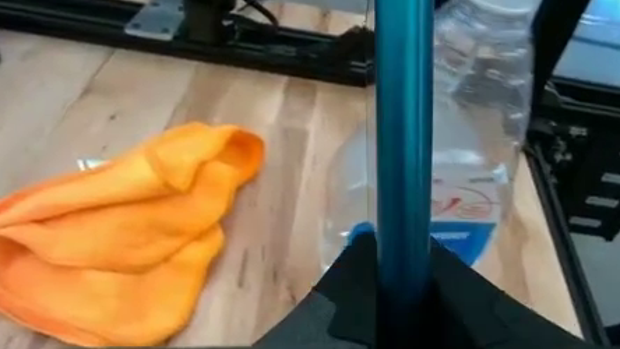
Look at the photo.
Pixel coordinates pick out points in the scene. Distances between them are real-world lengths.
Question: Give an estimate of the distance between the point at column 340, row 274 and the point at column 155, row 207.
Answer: 0.261 m

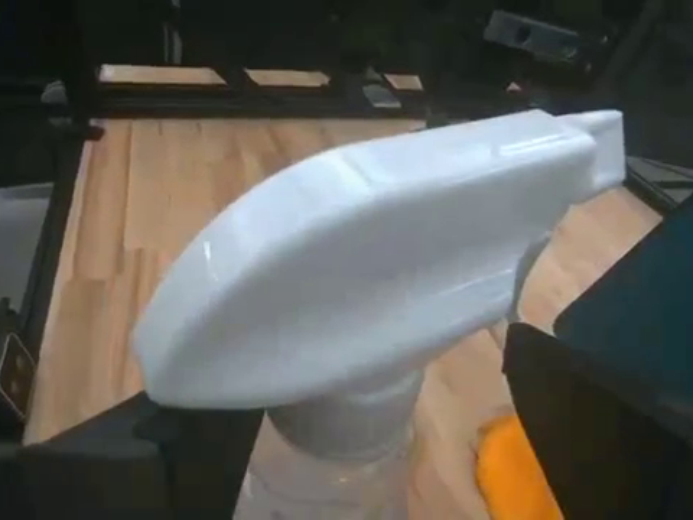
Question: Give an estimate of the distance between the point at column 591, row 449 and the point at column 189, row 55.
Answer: 0.742 m

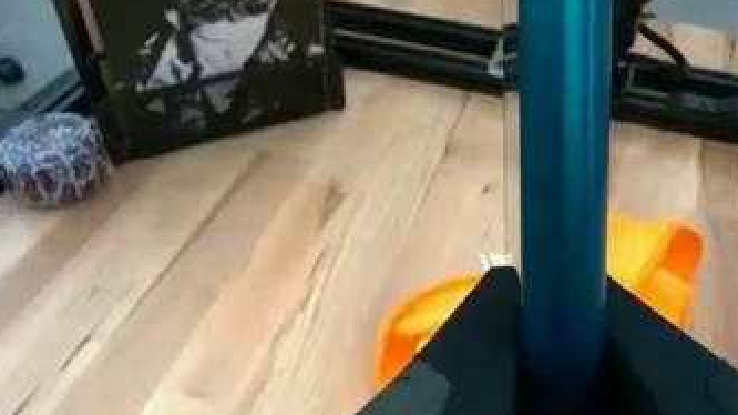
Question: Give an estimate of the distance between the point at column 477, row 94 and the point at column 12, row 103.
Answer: 1.523 m

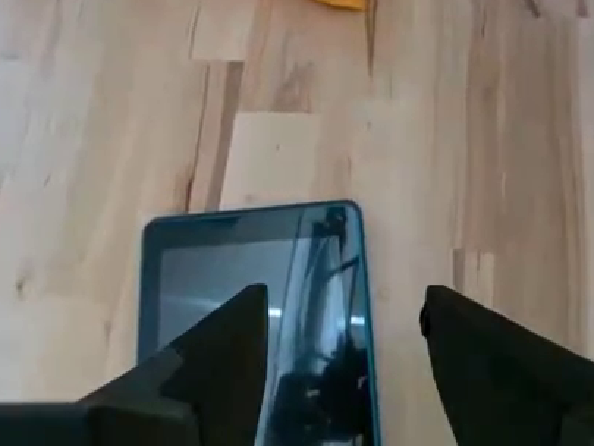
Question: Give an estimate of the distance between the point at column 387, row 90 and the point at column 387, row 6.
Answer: 0.051 m

